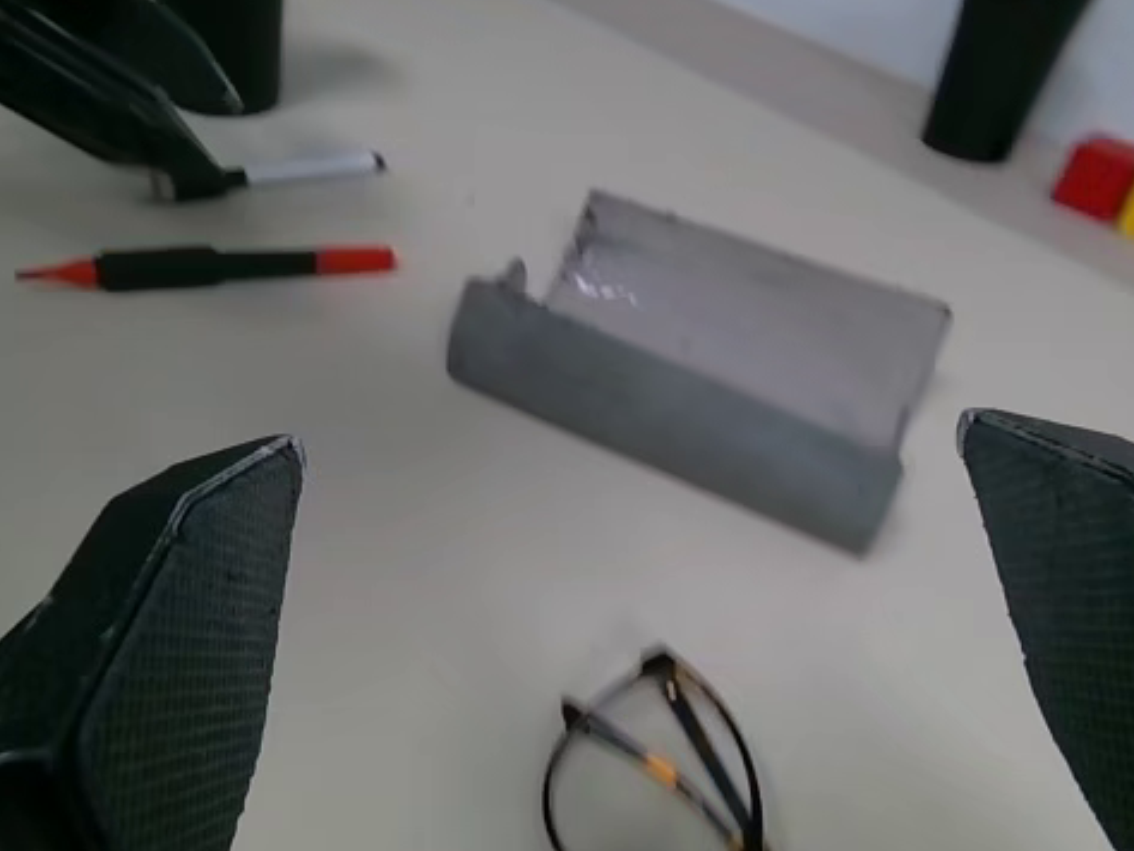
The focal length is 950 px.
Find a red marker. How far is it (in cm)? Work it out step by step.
Location: (154, 269)
Edge pixels: (18, 277), (393, 254)
Size in the image = √((393 − 18)² + (277 − 254)²) = 376 px
Physical size ≈ 13.8 cm
Distance = focal length × physical size ÷ size in the image = 950 × 13.8 ÷ 376 = 34.9 cm
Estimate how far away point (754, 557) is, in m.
0.29
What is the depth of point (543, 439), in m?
0.32
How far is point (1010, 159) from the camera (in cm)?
63.9
